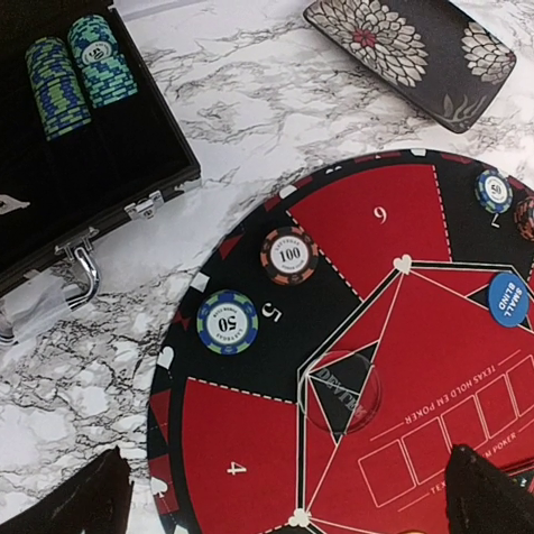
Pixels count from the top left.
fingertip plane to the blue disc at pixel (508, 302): 19 cm
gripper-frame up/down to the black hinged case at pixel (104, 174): up by 5 cm
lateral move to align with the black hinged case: left by 13 cm
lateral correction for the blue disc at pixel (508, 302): right
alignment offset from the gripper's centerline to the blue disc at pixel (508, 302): right by 19 cm; down by 5 cm
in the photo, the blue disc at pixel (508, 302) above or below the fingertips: above
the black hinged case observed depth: 25 cm
